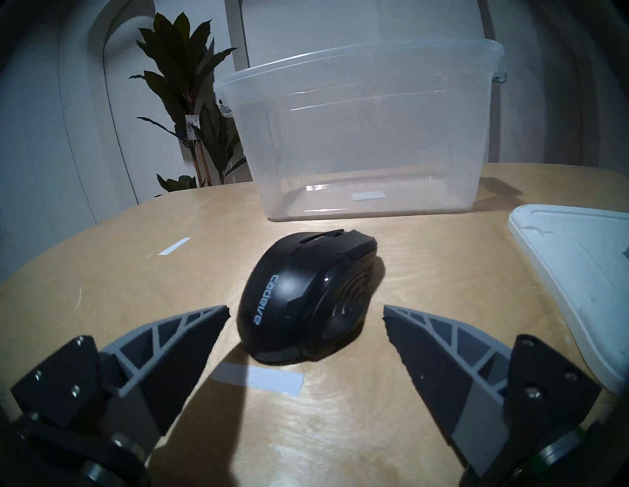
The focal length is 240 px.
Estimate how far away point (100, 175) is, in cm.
174.1
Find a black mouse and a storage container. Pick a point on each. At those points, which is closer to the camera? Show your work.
Black mouse: pixel (304, 301), depth ~ 10.1 cm
Storage container: pixel (365, 129), depth ~ 21.8 cm
Compare the depths: 10.1 < 21.8
Closer: black mouse
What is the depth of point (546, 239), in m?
0.15
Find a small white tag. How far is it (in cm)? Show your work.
Location: (372, 195)
Edges: (351, 197), (384, 194)
Apparent size = sqrt((384 - 351)**2 + (197 - 194)**2) = 33 px
Physical size ~ 3.5 cm
Depth = focal length * physical size / apparent size = 240 * 3.5 / 33 = 25.5 cm
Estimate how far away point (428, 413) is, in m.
0.08
